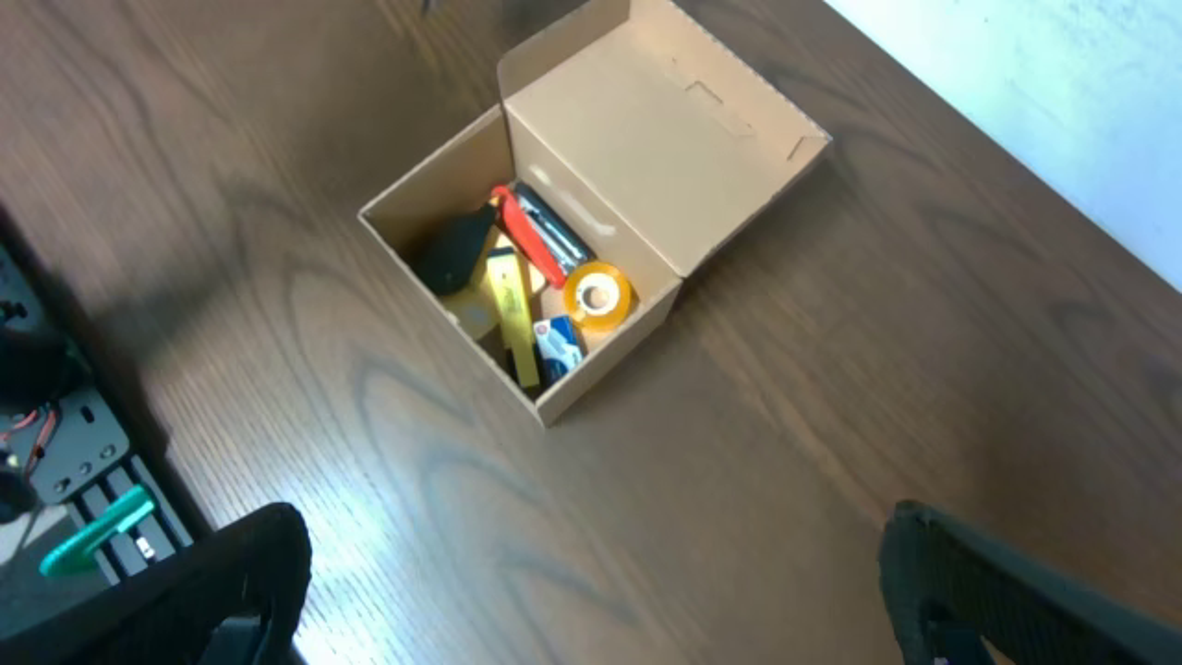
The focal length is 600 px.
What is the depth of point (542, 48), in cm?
43.3
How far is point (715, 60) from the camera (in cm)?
44.2
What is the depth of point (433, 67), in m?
0.58
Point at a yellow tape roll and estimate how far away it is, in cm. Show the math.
Location: (597, 292)
Opposite edges: (597, 261), (597, 331)
Size in pixels = 331 − 261 = 70 px
Physical size ≈ 6.0 cm
Distance from the camera = focal length × physical size / size in pixels = 600 × 6.0 / 70 = 51.4 cm
